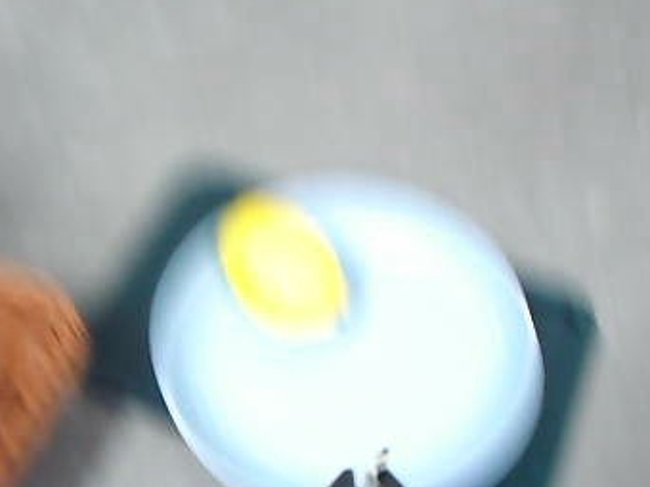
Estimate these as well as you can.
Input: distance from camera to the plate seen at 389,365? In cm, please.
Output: 45
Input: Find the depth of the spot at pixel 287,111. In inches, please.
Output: 23
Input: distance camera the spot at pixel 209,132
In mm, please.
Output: 568
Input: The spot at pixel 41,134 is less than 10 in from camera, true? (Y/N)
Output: N
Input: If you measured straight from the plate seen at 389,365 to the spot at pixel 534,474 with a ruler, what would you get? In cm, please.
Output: 9
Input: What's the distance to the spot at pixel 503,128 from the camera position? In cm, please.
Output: 57
